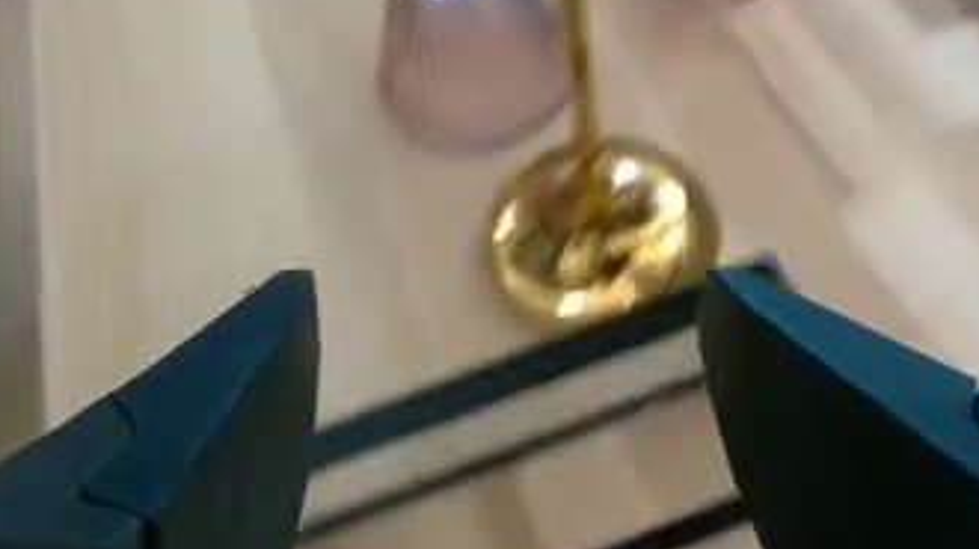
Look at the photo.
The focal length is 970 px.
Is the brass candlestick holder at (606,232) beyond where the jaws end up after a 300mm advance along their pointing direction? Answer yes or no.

no

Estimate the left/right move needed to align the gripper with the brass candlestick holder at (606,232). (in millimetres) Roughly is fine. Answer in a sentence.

It's 33mm to the right.

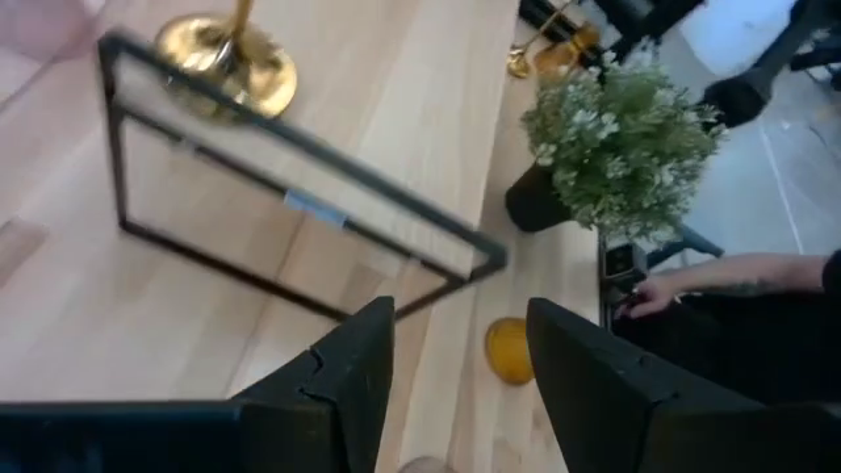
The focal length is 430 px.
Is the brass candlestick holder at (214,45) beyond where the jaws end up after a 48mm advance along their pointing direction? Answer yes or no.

yes

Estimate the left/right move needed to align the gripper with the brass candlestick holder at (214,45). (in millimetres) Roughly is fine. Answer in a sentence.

It's 105mm to the left.

